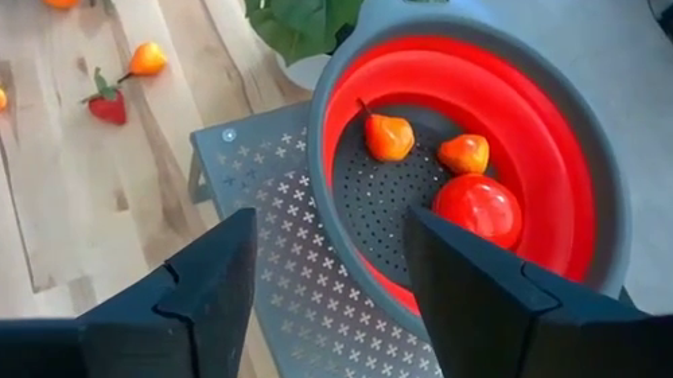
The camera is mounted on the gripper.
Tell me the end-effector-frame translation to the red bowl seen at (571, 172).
Right 0.166 meters, down 0.054 meters, forward 0.166 meters.
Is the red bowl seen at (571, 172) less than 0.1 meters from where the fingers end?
Nope.
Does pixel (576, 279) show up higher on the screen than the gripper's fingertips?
Nope.
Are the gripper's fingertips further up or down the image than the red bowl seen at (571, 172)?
Down.
